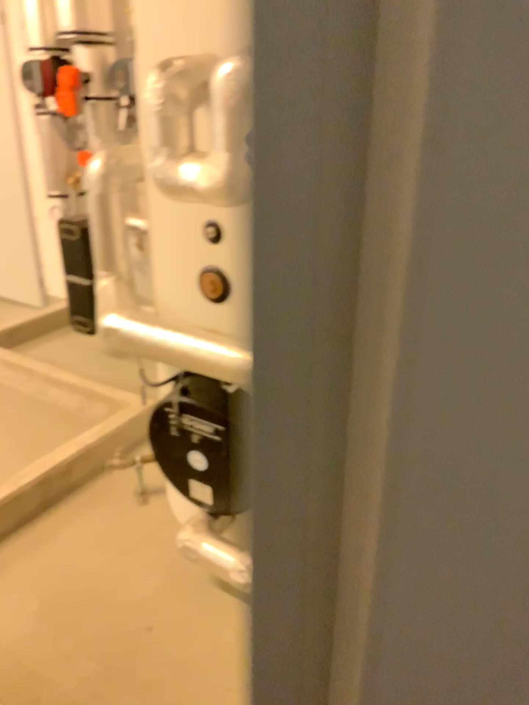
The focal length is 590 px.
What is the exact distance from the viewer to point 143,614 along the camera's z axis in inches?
66.5

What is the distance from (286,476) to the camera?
0.58 feet

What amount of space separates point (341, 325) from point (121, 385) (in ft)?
9.28

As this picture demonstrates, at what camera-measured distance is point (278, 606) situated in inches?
7.7

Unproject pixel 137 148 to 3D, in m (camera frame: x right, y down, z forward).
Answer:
(-0.35, -0.55, 1.66)

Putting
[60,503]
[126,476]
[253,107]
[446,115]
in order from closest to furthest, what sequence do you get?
[446,115] < [253,107] < [60,503] < [126,476]

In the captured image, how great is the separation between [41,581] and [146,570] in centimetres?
31

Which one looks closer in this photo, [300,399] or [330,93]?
[330,93]

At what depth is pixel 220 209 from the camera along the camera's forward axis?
4.85ft

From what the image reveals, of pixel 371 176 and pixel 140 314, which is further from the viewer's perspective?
pixel 140 314

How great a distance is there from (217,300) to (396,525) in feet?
4.73

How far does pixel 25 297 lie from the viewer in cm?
388

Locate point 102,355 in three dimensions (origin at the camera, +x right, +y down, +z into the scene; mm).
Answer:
(-880, 57, 3242)

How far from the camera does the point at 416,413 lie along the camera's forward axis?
128 millimetres

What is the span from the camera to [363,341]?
0.15m

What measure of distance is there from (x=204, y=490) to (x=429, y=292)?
1.69 metres

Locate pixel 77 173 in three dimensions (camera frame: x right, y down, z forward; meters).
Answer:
(-0.90, -0.83, 2.87)

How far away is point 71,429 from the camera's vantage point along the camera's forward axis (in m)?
2.59

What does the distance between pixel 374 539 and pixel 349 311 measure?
0.06m

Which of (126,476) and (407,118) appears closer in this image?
(407,118)

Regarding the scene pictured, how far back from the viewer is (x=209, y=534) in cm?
174

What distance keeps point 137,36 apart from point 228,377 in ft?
3.05

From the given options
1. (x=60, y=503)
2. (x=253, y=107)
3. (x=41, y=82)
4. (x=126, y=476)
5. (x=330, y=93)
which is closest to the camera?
(x=330, y=93)
